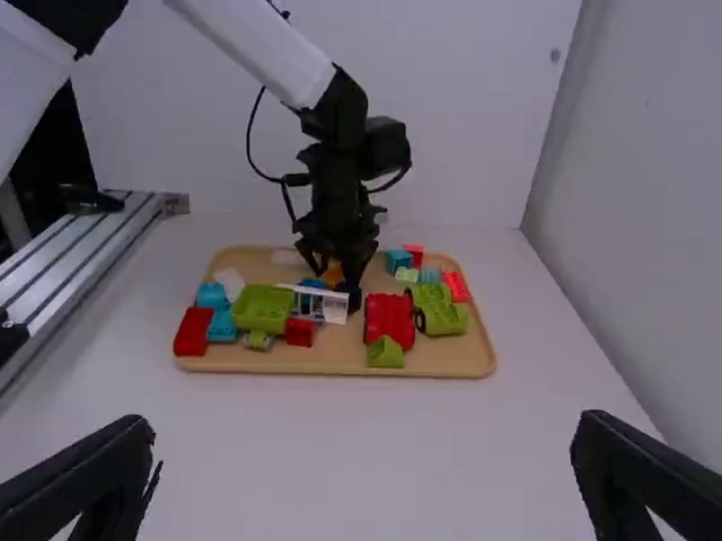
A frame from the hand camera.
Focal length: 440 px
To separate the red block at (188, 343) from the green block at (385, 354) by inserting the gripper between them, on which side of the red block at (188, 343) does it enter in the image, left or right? Right.
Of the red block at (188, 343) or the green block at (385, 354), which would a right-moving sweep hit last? The green block.
